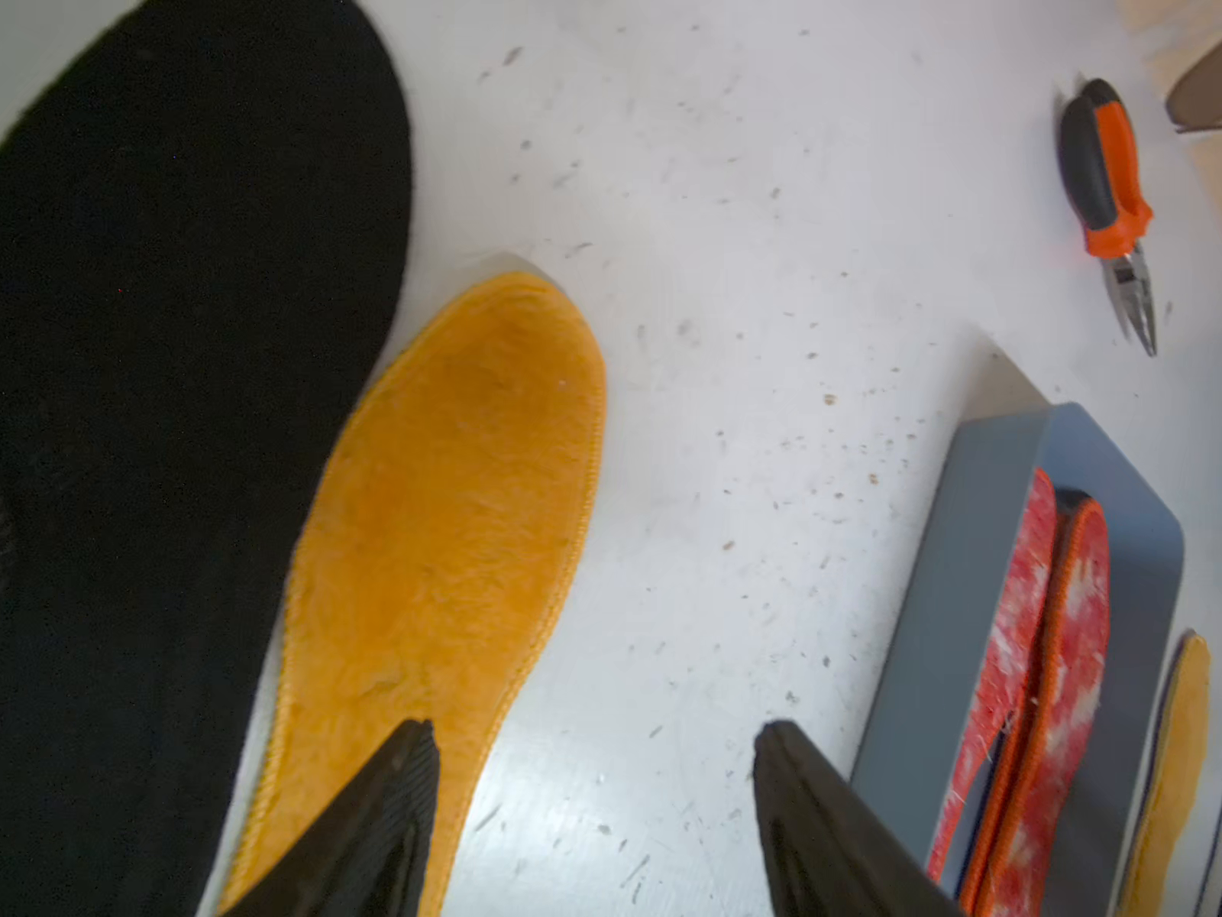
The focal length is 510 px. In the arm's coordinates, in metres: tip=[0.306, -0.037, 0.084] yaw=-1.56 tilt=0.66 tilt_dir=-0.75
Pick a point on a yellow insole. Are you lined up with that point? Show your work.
Yellow insole: at (451, 510)
Spot straight below the gripper: (496, 634)
Error right in the image ≈ -0.014 m
Error up in the image ≈ 0.035 m
Image right, in the arm's axes = (cos(yaw), sin(yaw)) = (cos(-1.56), sin(-1.56)) = (0.011, -1.000)
Image up, in the arm's axes = (-sin(yaw), cos(yaw)) = (1.000, 0.011)
Move = error right × image right + error up × image up = -0.014 × (0.011, -1.000) + 0.035 × (1.000, 0.011) = (0.035, 0.014) m
New position = tip + move = (0.306, -0.037) + (0.035, 0.014) = (0.341, -0.023) m
Length of the move = √(0.035² + 0.014²) = 0.038 m
Lined up (within 0.02 m)? 0.038 ≥ 0.02, so no
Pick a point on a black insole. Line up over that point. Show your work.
Black insole: at (171, 291)
Spot straight below the gripper: (496, 634)
Error right in the image ≈ -0.077 m
Error up in the image ≈ 0.087 m
Image right, in the arm's axes = (cos(yaw), sin(yaw)) = (cos(-1.56), sin(-1.56)) = (0.011, -1.000)
Image up, in the arm's axes = (-sin(yaw), cos(yaw)) = (1.000, 0.011)
Move = error right × image right + error up × image up = -0.077 × (0.011, -1.000) + 0.087 × (1.000, 0.011) = (0.086, 0.078) m
New position = tip + move = (0.306, -0.037) + (0.086, 0.078) = (0.392, 0.041) m
Length of the move = √(0.086² + 0.078²) = 0.116 m
Lined up before the move (within 0.02 m)? 0.116 ≥ 0.02, so no
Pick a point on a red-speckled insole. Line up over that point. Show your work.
Red-speckled insole: at (1022, 600)
Spot straight below the gripper: (496, 634)
Error right in the image ≈ 0.266 m
Error up in the image ≈ -0.022 m (measured parallel to the ground, though from here the point appears above the landing spot)
Image right, in the arm's axes = (cos(yaw), sin(yaw)) = (cos(-1.56), sin(-1.56)) = (0.011, -1.000)
Image up, in the arm's axes = (-sin(yaw), cos(yaw)) = (1.000, 0.011)
Move = error right × image right + error up × image up = 0.266 × (0.011, -1.000) + (-0.022) × (1.000, 0.011) = (-0.019, -0.266) m
New position = tip + move = (0.306, -0.037) + (-0.019, -0.266) = (0.287, -0.303) m
Length of the move = √((-0.019)² + (-0.266)²) = 0.267 m
Lined up before the move (within 0.02 m)? 0.267 ≥ 0.02, so no
